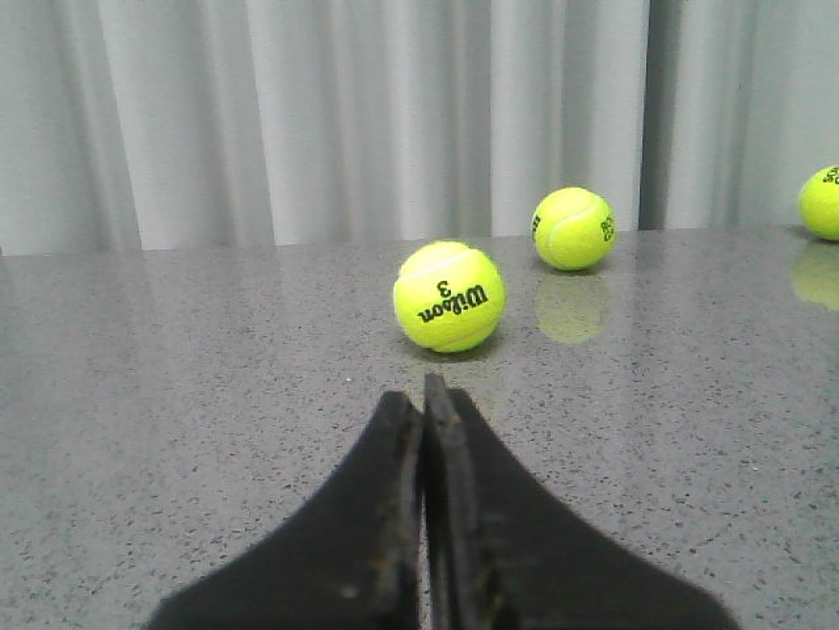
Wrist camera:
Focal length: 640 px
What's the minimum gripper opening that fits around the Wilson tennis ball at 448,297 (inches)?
2.6 in

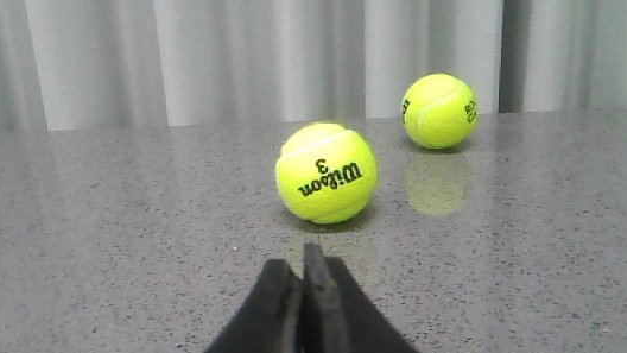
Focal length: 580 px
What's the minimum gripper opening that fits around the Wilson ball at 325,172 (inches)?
2.6 in

